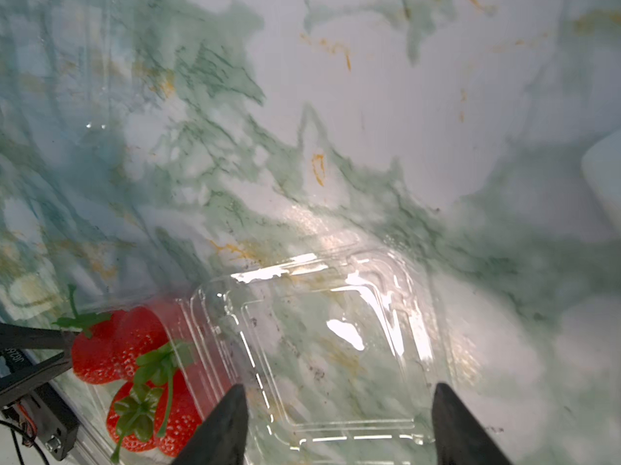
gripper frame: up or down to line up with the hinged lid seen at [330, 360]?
Down

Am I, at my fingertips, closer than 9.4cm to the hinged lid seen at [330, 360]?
Yes

